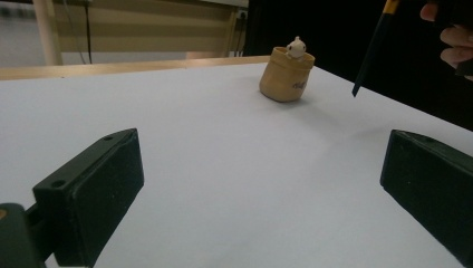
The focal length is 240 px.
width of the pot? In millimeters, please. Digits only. 75
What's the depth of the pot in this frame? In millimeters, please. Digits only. 397
